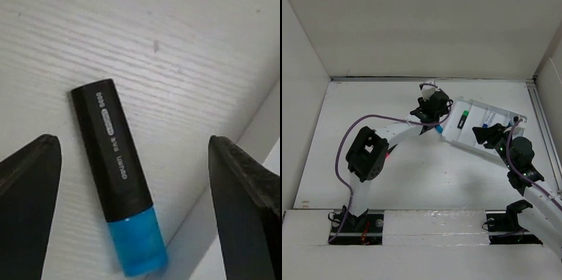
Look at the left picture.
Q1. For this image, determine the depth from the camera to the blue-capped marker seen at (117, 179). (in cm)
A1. 22.0

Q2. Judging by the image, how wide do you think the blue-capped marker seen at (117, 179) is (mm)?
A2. 26

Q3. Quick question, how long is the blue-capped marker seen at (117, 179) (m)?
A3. 0.102

